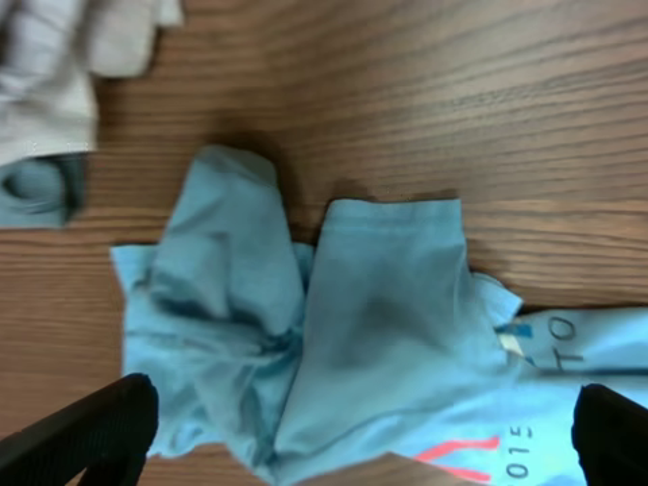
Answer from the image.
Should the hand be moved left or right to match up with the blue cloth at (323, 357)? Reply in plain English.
The side of the gripper that the blue cloth at (323, 357) is on is the left.

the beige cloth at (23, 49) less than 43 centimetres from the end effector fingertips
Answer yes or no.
yes

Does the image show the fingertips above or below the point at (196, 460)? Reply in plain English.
In the image, the fingertips are above the point at (196, 460).

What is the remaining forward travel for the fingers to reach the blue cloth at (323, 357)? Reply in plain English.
The axial distance from the jaws to the blue cloth at (323, 357) is 9.8 centimetres.

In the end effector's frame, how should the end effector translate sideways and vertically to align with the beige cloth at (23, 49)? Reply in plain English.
To line the gripper up with the beige cloth at (23, 49) in its own frame, it should move 12.5 centimetres left and 6.6 centimetres up.

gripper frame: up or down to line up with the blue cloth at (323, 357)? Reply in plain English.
To aim directly at the blue cloth at (323, 357), the end effector must shift, in its own frame, down.

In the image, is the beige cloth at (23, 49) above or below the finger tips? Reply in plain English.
In the image, the beige cloth at (23, 49) is above the finger tips.

